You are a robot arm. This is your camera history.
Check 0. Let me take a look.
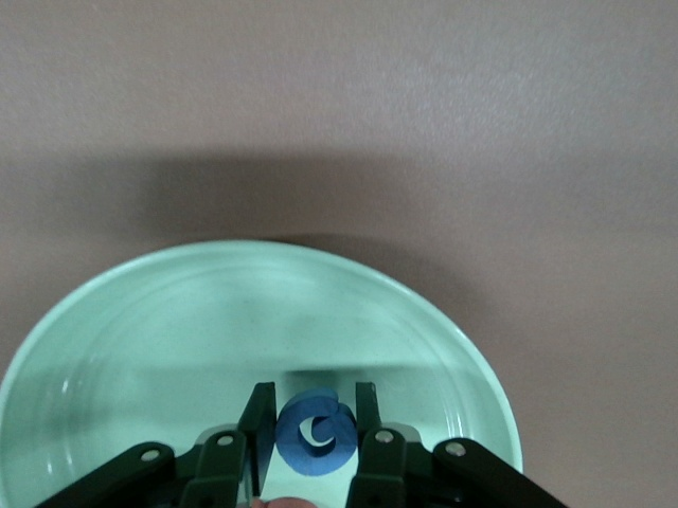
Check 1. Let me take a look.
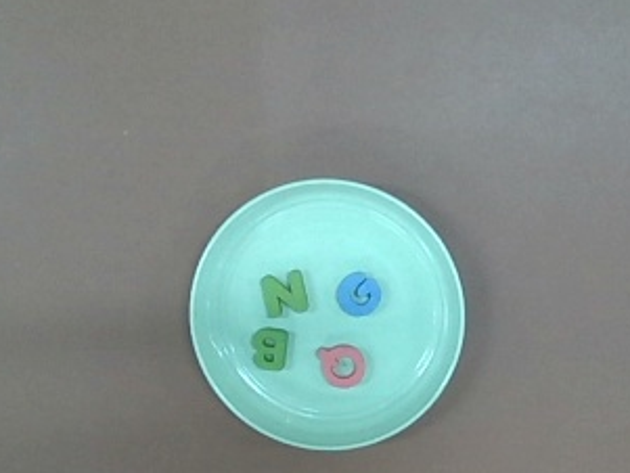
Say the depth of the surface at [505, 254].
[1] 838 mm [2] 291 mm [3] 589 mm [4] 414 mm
3
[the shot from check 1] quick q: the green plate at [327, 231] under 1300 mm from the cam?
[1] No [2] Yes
2
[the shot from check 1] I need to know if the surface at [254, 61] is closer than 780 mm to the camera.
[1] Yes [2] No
1
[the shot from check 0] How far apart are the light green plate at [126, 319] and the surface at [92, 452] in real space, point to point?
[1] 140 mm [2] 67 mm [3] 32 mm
2
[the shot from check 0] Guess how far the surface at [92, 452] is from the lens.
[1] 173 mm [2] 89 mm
1
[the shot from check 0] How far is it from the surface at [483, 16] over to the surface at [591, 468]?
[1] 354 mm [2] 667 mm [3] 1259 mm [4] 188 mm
4
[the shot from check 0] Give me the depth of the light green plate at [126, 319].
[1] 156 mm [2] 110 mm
1
